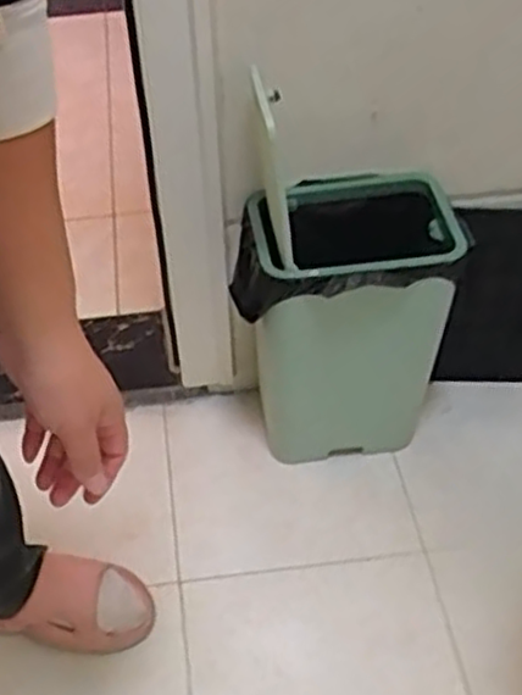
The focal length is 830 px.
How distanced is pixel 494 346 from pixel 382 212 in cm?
29.9

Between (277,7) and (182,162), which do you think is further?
(182,162)

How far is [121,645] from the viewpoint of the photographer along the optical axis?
90.6cm

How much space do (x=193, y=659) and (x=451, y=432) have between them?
1.508ft

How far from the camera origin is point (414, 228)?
934 millimetres

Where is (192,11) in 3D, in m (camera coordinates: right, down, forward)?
(-0.064, -0.307, 0.789)

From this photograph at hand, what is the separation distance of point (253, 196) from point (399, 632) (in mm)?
509

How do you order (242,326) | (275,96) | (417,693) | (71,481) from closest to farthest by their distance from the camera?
(71,481)
(275,96)
(417,693)
(242,326)

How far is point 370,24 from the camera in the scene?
84.4cm

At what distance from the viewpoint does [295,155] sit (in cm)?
90.9

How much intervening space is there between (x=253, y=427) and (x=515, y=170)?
460mm

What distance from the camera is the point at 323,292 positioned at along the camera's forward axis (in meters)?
0.848

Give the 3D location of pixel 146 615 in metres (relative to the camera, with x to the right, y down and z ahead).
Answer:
(-0.129, 0.303, 0.919)

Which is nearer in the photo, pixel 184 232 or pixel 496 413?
pixel 184 232

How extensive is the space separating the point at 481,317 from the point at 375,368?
25.5 centimetres

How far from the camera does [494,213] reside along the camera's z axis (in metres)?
1.059

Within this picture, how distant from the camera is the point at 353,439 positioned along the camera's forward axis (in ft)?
3.347

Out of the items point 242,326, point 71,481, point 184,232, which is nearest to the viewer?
point 71,481

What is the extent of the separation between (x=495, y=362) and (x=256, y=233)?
0.440 meters

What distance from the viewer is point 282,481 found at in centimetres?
106.6

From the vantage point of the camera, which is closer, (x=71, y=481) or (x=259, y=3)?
(x=71, y=481)

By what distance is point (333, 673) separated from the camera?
0.878 metres

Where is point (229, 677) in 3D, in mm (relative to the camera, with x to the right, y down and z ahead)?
(-34, 359, 881)
